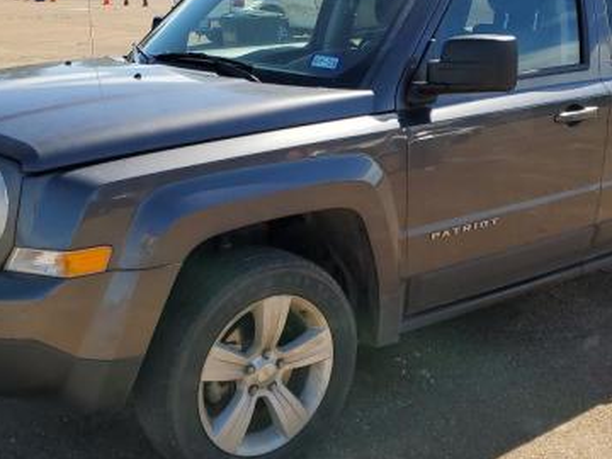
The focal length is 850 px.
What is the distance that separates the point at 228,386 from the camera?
3.04 meters

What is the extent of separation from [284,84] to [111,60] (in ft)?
3.69

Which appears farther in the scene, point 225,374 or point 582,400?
point 582,400

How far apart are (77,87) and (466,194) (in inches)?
61.2

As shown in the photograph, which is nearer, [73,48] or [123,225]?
[123,225]

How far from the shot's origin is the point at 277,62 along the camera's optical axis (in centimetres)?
348

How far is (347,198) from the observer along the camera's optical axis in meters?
2.96

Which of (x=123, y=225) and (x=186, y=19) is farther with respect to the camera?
(x=186, y=19)

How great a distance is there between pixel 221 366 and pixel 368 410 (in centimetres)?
96

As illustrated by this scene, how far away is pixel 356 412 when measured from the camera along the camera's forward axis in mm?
3587

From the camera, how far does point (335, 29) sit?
11.3 ft

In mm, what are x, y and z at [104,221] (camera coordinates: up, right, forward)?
(22, -582, 2470)

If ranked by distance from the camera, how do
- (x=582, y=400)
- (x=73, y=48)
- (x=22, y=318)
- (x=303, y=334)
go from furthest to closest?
(x=73, y=48) > (x=582, y=400) > (x=303, y=334) > (x=22, y=318)

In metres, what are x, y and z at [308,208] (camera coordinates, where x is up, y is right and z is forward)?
(0.07, 0.01, 2.88)

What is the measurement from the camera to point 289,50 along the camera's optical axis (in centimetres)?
350

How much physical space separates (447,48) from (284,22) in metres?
0.94

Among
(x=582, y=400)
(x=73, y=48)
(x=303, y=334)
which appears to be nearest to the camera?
(x=303, y=334)

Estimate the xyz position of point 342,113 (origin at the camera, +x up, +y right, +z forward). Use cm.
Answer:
(42, 13, 305)

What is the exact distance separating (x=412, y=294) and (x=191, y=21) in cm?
171

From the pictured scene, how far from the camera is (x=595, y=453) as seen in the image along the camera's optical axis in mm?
3337

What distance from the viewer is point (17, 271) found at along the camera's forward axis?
250 centimetres

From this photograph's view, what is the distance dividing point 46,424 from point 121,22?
23534mm

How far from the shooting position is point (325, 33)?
347 cm
